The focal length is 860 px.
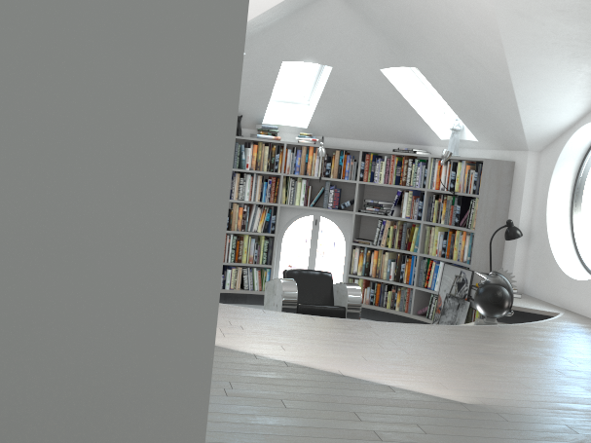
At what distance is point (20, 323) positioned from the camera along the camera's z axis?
2.28m

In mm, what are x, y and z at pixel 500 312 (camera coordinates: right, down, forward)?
(1779, 788, 7627)

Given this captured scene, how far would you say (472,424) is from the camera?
4.02 m

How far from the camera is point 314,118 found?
10.7 metres

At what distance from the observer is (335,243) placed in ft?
119

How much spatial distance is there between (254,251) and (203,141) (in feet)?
27.5

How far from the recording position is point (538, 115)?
327 inches

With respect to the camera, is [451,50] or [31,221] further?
[451,50]

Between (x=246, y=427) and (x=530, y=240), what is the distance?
6.19 meters

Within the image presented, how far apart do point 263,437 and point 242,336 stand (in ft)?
6.36

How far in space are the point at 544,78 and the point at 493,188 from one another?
1.92 metres

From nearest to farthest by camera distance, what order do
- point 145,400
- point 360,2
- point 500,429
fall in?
point 145,400 < point 500,429 < point 360,2

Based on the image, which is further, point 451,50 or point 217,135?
point 451,50

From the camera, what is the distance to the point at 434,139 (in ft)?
33.9

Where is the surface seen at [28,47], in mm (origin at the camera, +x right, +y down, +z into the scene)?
(-698, -456, 2222)

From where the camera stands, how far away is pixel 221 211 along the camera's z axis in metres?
2.36

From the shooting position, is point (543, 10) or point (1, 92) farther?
point (543, 10)

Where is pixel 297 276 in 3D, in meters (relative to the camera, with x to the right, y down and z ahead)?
(0.02, 0.56, 8.94)

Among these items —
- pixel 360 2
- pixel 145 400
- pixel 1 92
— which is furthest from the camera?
pixel 360 2

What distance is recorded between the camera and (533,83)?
7706 mm

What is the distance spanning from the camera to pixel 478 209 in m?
9.31

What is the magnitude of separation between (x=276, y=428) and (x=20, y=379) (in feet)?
5.06

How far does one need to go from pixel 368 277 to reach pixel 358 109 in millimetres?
2038
